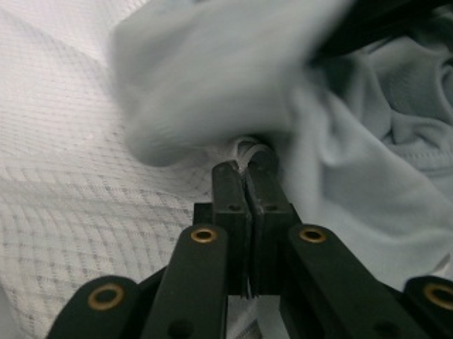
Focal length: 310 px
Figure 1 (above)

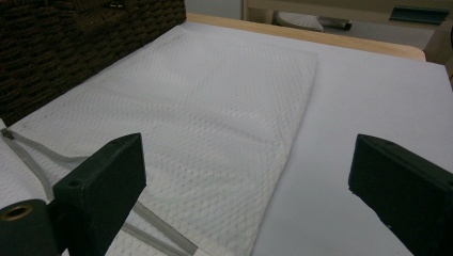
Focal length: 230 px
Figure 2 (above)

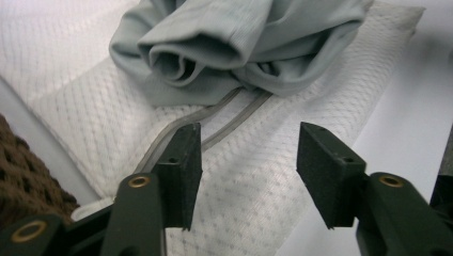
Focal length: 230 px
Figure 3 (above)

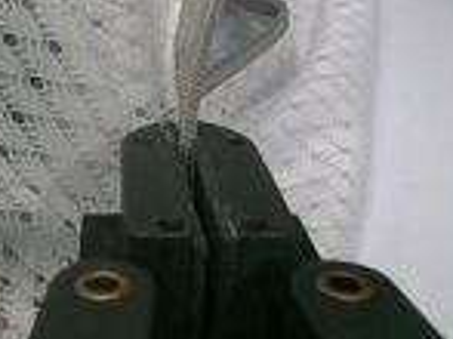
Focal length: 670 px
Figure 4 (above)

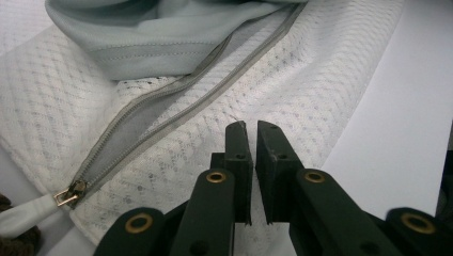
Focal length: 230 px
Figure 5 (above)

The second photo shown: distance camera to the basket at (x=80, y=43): 30.0 cm
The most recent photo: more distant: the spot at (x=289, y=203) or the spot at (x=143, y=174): the spot at (x=143, y=174)
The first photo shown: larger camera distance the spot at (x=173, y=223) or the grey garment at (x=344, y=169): the spot at (x=173, y=223)
